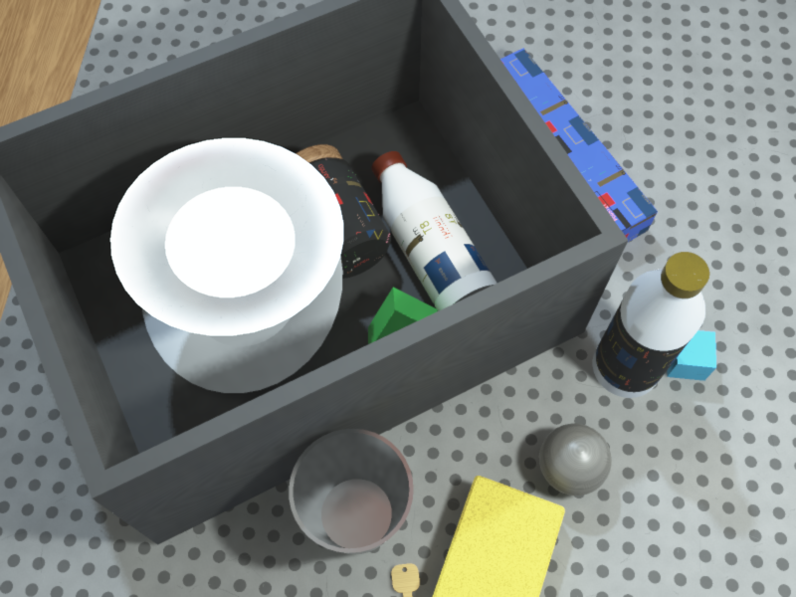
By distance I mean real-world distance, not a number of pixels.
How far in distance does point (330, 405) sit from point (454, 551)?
0.157m

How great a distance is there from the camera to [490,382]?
0.778 meters

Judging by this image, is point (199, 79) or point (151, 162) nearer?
point (199, 79)

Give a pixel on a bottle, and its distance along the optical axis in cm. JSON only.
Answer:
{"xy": [652, 325], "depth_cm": 65.1}

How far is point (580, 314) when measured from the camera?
2.444 feet

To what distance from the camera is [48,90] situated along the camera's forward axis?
2068mm

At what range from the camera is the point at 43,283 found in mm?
670

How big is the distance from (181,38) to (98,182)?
239 millimetres

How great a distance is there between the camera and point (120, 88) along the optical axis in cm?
70.0

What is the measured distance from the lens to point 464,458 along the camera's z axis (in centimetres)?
75.0

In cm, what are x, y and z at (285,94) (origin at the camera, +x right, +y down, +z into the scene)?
(-9.9, -17.9, 79.1)

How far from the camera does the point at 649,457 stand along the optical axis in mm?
750

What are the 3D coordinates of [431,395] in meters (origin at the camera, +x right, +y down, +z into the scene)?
(0.027, 0.079, 0.735)

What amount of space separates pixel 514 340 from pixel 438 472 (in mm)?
128

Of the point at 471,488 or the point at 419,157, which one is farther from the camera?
the point at 419,157

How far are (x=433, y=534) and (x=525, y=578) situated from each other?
3.30 inches

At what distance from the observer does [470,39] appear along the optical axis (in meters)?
0.719

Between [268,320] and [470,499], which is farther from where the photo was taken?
[470,499]
